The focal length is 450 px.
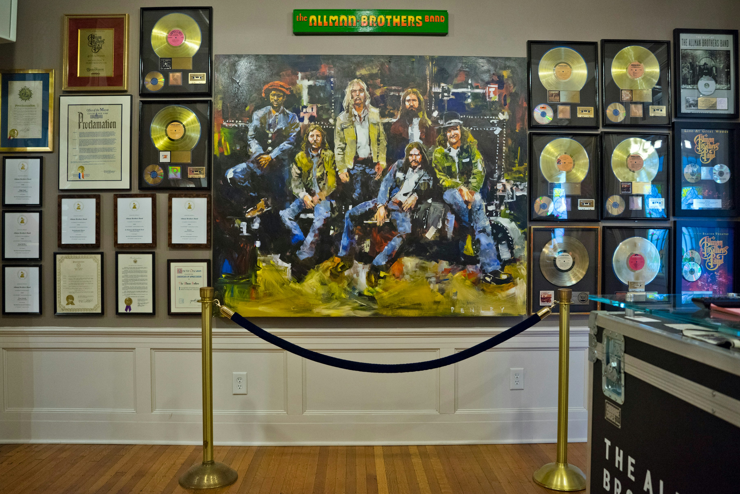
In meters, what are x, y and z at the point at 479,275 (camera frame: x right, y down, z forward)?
(0.75, 0.19, 3.09)

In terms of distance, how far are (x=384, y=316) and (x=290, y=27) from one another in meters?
2.08

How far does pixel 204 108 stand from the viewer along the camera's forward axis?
308 centimetres

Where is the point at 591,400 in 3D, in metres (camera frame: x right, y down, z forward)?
(0.97, 0.67, 1.98)

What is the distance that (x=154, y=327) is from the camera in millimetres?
3125

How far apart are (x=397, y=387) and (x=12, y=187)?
2958mm

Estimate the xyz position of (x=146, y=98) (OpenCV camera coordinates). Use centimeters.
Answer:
(-153, -102, 310)

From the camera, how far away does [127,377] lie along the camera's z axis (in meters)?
3.14

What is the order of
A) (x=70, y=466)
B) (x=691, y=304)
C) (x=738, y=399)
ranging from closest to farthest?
(x=738, y=399)
(x=691, y=304)
(x=70, y=466)

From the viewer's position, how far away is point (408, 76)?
121 inches

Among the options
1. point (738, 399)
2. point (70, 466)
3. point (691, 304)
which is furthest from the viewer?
point (70, 466)

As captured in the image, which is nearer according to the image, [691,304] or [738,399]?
[738,399]

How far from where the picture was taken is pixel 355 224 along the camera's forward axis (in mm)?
3072

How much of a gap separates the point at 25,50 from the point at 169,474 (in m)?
2.96

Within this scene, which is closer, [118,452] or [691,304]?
[691,304]

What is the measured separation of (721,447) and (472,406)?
1.98 metres

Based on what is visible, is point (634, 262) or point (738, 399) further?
point (634, 262)

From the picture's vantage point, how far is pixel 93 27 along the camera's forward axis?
309 cm

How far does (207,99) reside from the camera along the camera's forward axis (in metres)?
3.08

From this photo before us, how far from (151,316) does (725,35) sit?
14.5 feet

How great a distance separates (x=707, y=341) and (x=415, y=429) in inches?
84.0

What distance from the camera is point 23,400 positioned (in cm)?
314

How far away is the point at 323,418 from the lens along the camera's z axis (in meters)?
3.10
